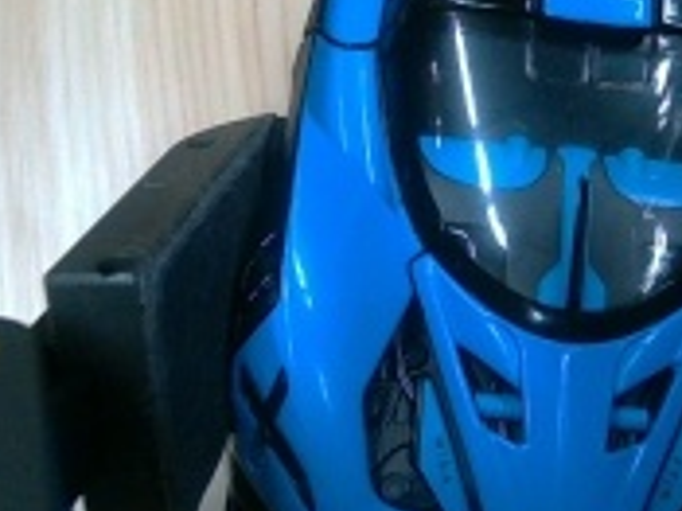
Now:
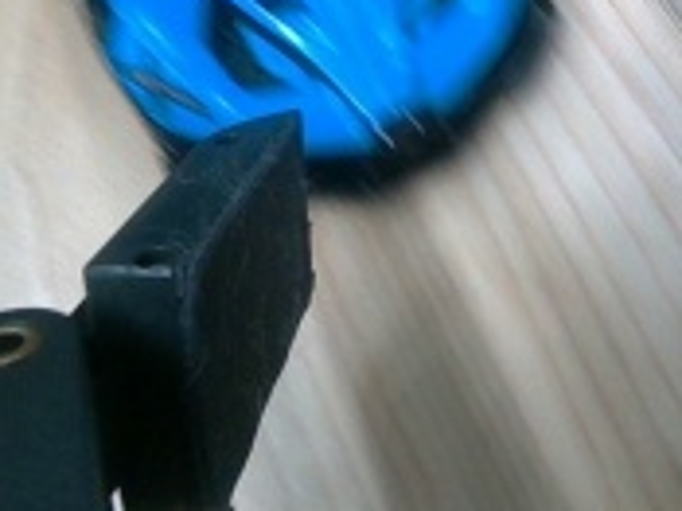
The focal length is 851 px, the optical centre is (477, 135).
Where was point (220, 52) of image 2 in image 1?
moved
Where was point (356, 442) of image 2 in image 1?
out of view
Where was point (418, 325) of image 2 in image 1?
out of view
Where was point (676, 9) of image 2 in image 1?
out of view
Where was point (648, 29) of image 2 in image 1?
out of view
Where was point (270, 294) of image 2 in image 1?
on the gripper
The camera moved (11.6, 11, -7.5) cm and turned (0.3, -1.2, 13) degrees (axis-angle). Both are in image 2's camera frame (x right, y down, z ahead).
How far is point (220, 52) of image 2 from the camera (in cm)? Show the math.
Same point in image 1: it moved, so can't triangulate
Depth ≈ 11.9 cm
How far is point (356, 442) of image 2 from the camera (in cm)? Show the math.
Same point in image 1: out of view, so can't triangulate
Depth ≈ 11.6 cm
